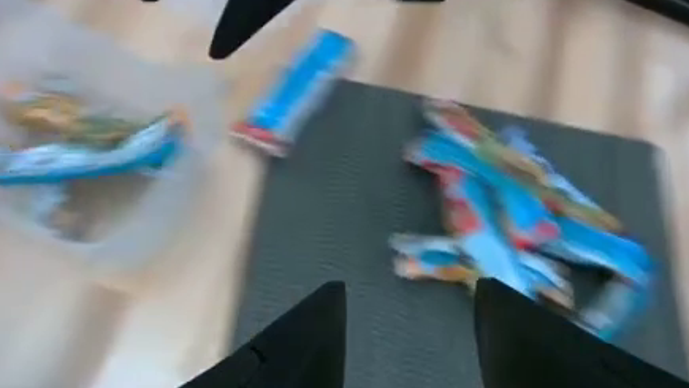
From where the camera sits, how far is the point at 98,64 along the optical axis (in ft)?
1.35

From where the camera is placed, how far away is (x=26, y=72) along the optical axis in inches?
15.51

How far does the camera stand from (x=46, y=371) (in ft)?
1.03

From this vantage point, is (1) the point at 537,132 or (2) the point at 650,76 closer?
(1) the point at 537,132

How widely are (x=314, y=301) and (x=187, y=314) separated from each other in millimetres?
274

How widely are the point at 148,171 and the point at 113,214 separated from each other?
0.133ft

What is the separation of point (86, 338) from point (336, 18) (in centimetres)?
33.0

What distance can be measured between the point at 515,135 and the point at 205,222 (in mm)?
272

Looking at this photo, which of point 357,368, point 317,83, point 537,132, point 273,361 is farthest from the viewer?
point 537,132

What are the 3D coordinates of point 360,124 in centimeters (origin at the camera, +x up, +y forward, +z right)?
(5.7, 42.7, 1.4)

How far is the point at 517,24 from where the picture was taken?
0.51 meters

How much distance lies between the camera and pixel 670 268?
16.42 inches

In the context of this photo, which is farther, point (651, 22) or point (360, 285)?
point (651, 22)

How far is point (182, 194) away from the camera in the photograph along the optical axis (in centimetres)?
37.6

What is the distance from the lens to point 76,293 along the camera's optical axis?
0.34 meters

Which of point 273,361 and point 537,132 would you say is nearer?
point 273,361

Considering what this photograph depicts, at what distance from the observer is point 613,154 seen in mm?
459

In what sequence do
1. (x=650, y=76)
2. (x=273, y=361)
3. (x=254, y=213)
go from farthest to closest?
(x=650, y=76), (x=254, y=213), (x=273, y=361)

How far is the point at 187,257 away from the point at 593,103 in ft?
1.28

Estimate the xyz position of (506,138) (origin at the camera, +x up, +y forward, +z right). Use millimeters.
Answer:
(48, 444, 141)

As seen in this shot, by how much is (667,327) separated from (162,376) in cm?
38.1

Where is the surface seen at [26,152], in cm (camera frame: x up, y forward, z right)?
(2.4, 31.6, -19.1)

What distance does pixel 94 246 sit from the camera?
35.0 cm
